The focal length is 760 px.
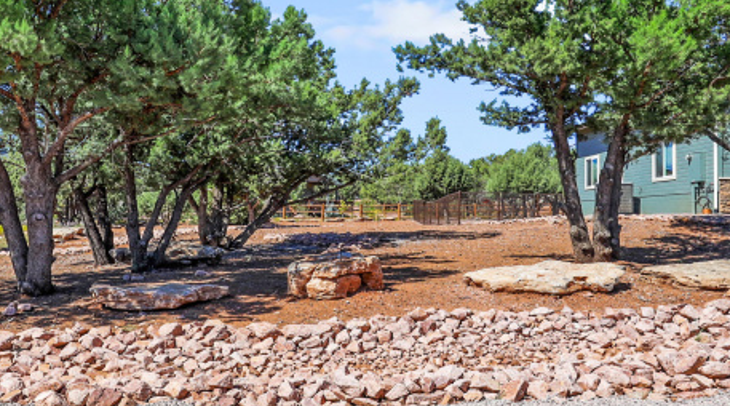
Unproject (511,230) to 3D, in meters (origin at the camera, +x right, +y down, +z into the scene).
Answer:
(3.60, 0.69, 19.27)

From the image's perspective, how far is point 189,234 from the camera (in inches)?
988

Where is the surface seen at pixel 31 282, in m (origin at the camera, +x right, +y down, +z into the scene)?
(-4.52, 1.07, 9.94)

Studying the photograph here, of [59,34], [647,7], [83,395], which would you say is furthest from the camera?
[647,7]

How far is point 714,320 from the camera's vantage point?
837cm

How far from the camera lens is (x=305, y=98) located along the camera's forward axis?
9882 millimetres

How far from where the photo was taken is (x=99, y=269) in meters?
13.6

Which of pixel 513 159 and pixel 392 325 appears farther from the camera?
pixel 513 159

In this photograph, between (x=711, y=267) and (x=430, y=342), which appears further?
(x=711, y=267)

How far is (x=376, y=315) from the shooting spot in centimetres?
860

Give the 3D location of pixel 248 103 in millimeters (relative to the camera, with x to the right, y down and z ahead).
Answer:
(-1527, -1295, 9734)

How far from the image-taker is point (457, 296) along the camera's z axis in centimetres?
957

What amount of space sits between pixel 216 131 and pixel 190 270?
245cm

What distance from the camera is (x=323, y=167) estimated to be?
14683 mm

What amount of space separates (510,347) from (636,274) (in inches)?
148

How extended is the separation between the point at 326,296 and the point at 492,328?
7.19ft

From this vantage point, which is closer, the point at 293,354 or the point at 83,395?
the point at 83,395

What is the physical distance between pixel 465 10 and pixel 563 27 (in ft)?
5.48

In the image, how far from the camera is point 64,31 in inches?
358

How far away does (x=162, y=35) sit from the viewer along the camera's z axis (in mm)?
8326

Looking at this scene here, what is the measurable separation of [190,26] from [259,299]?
348 centimetres

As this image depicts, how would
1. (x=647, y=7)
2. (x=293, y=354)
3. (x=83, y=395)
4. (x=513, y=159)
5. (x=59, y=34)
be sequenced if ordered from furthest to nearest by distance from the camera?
1. (x=513, y=159)
2. (x=647, y=7)
3. (x=59, y=34)
4. (x=293, y=354)
5. (x=83, y=395)

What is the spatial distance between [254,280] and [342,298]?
2.12 m
